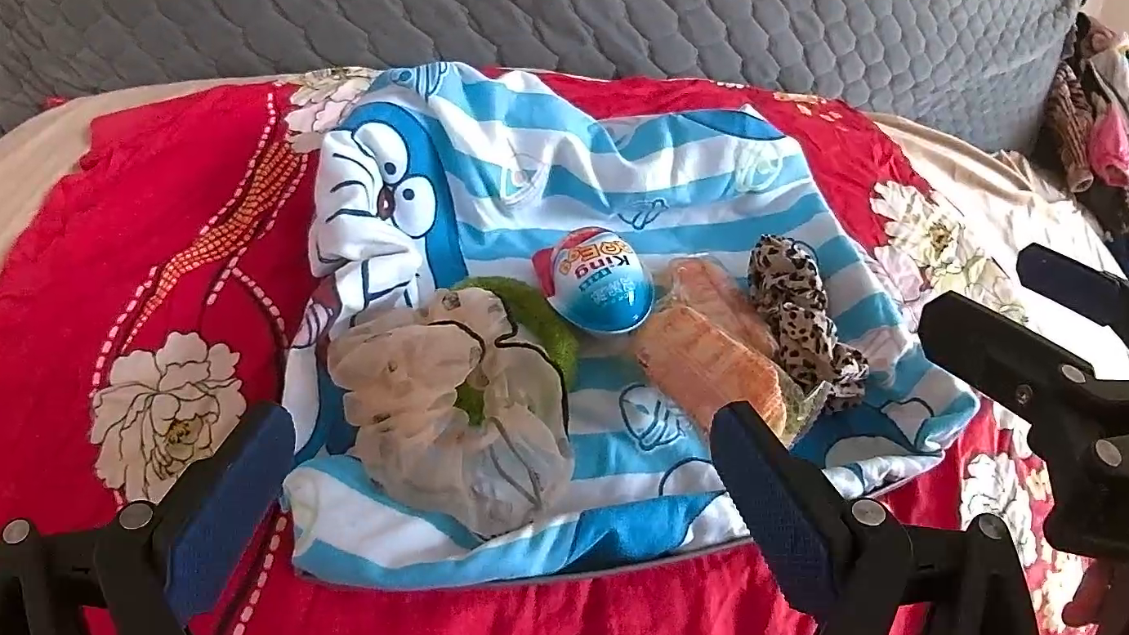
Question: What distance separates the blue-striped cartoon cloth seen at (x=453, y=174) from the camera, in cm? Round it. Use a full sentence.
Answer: The distance between the lens and the blue-striped cartoon cloth seen at (x=453, y=174) is 27 cm.

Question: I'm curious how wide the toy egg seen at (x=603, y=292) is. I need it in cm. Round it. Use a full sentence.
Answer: The real width of the toy egg seen at (x=603, y=292) is roughly 6 cm.

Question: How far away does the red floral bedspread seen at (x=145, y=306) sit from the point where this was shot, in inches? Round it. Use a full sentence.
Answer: Relative to the camera, the red floral bedspread seen at (x=145, y=306) sits at a depth of 9 in.

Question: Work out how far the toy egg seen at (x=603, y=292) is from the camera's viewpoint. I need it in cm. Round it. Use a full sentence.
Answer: The camera sees the toy egg seen at (x=603, y=292) at a depth of 22 cm.

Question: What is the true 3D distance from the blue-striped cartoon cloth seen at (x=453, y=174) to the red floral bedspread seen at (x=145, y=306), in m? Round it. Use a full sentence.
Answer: The distance from the blue-striped cartoon cloth seen at (x=453, y=174) to the red floral bedspread seen at (x=145, y=306) is 0.19 m.

